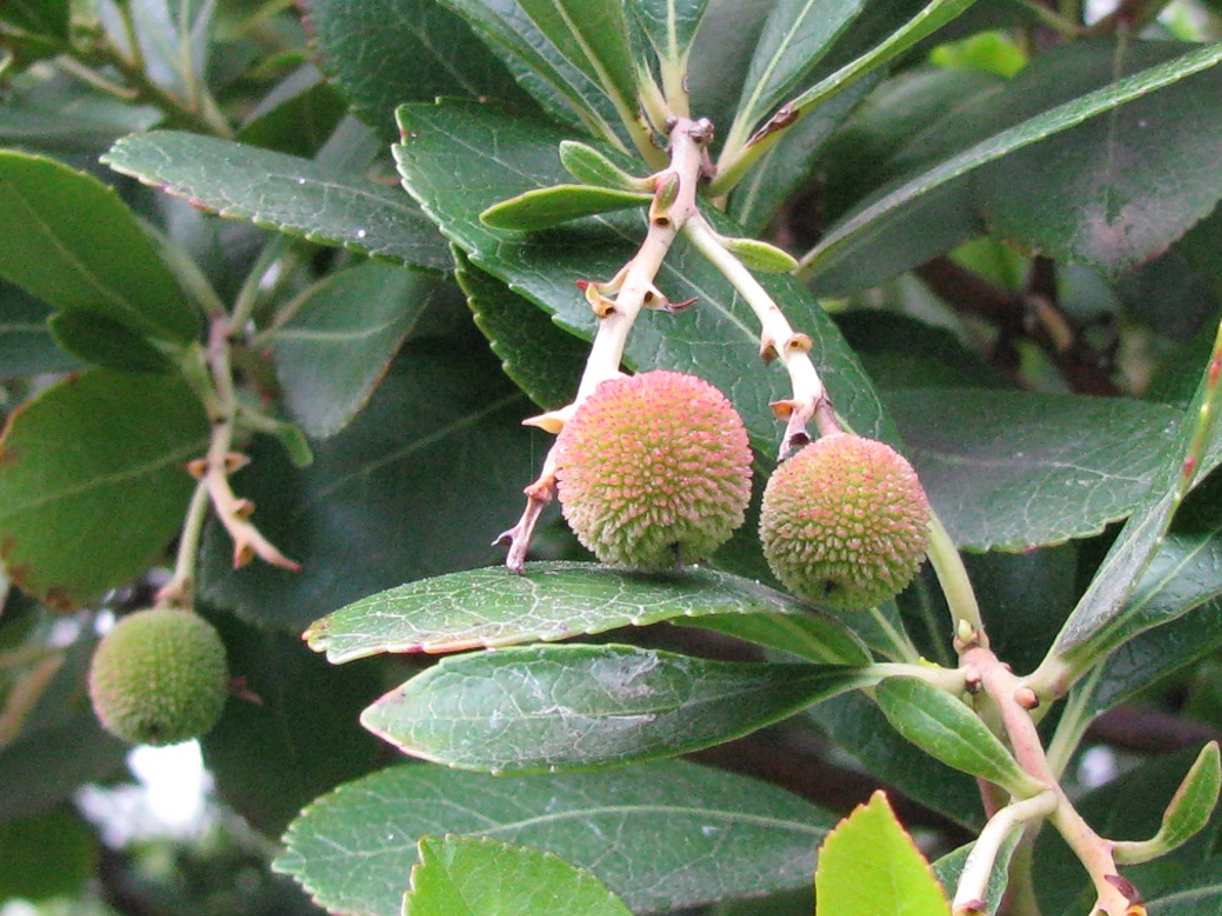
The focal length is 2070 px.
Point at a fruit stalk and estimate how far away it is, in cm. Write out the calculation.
Pixel: (619, 313)
Edge pixels: (508, 566), (706, 123)
Apparent size = sqrt((706 - 508)**2 + (566 - 123)**2) = 485 px
Physical size ~ 4.4 cm
Depth = focal length * physical size / apparent size = 2070 * 4.4 / 485 = 18.8 cm
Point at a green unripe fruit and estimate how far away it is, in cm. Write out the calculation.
Pixel: (654, 471)
Edge pixels: (608, 563), (699, 378)
Apparent size = sqrt((699 - 608)**2 + (563 - 378)**2) = 206 px
Physical size ~ 1.8 cm
Depth = focal length * physical size / apparent size = 2070 * 1.8 / 206 = 18.1 cm
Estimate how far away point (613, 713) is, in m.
0.18
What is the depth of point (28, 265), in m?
0.24
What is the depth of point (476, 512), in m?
0.25
